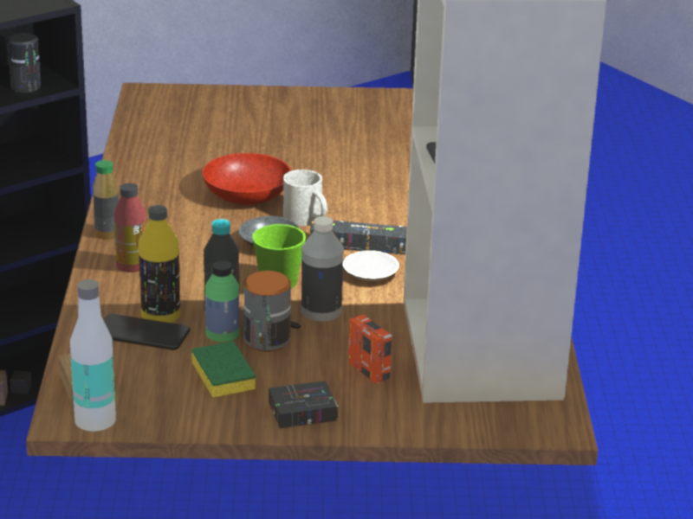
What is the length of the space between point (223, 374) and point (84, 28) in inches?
110.93

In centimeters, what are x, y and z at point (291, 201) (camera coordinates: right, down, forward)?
(-9.9, -10.3, 308.4)

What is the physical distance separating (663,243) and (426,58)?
2531mm

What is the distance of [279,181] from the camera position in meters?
3.214

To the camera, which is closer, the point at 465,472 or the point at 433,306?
the point at 433,306

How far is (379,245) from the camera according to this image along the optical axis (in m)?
3.011

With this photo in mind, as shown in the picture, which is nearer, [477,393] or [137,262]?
[477,393]

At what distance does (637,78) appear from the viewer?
6102 mm

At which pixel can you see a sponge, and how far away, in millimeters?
(223, 368), 2628 millimeters

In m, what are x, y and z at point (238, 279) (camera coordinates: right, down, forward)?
(-0.176, 0.033, 2.802)

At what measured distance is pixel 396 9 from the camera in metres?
5.957

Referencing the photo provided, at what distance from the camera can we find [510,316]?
100.22 inches

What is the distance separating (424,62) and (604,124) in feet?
10.502

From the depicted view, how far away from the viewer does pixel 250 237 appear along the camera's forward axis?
3042 mm

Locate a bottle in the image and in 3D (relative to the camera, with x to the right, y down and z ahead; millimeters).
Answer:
[105, 200], at (-420, -103, 2996)

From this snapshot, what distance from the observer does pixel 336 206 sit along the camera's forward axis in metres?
3.170

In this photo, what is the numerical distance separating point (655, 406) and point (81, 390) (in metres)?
2.131

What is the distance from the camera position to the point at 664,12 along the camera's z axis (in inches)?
232.58

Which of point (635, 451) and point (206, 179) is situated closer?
point (206, 179)
